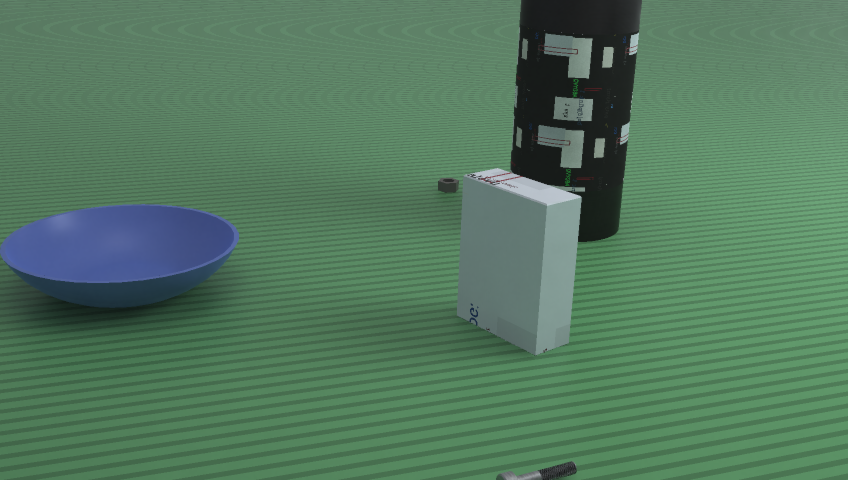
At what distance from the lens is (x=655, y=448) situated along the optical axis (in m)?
0.493

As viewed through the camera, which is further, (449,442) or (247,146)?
(247,146)

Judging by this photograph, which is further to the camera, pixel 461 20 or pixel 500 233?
pixel 461 20

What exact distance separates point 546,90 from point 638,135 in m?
0.384

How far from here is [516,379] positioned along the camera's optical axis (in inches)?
21.88

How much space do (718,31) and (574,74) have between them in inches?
49.40

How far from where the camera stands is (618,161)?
76.2cm

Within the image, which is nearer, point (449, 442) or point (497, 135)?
point (449, 442)

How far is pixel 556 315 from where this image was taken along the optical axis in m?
0.584

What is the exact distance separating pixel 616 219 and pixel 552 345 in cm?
22.1

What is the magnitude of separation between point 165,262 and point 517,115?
27.9cm

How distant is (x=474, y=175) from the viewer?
0.600 m

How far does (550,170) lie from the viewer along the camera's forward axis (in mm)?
752

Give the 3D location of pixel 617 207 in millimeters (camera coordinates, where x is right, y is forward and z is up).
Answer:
(148, 780, 25)

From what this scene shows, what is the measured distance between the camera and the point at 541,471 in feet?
1.494

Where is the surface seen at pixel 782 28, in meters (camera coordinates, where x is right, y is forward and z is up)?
(0.682, 1.939, 0.402)

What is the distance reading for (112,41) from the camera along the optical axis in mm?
1551
